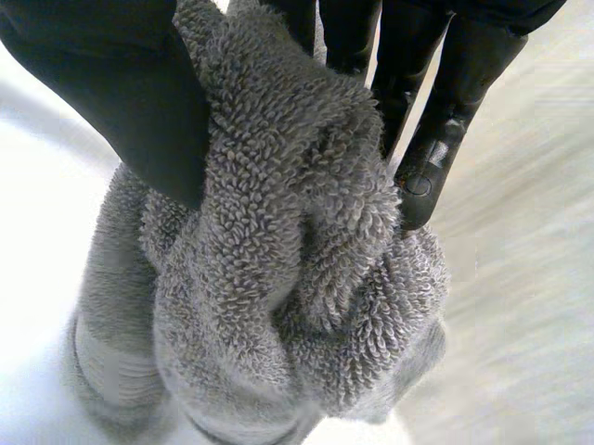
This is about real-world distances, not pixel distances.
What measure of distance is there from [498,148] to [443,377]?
0.379 m

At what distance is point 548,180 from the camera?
1.816 ft

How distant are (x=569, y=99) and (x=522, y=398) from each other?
1.495ft

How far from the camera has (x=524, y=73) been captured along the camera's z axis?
60.6 centimetres

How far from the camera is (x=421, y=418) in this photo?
0.561 m

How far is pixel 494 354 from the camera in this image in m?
0.536

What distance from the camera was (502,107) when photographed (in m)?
0.611

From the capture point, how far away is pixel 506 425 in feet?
1.669

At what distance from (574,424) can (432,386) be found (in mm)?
176

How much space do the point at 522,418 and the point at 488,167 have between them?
376 millimetres

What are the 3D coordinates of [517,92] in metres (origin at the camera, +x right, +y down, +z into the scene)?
(0.373, -0.213, 0.605)

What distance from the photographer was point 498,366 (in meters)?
0.529

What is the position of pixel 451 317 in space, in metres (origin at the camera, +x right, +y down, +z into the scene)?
(0.249, 0.155, 0.575)

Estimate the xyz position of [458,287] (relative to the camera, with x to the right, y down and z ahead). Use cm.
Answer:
(26.3, 10.9, 57.9)

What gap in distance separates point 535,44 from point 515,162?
209 mm

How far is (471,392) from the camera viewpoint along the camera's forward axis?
1.766 feet

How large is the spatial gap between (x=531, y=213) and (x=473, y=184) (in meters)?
0.095

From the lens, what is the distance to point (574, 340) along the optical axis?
1.624 feet
